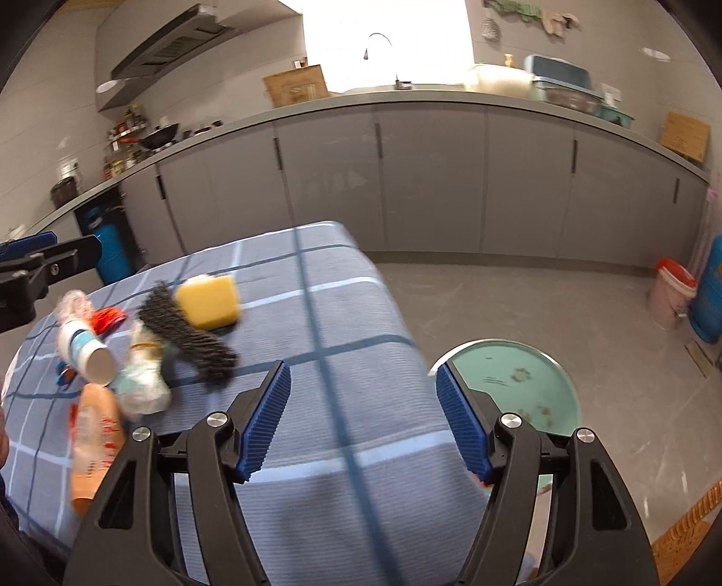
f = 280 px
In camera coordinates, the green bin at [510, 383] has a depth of 15 in.
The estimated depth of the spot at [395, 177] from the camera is 41 in.
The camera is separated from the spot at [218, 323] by 11 in.
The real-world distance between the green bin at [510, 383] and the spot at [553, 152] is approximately 40 in.
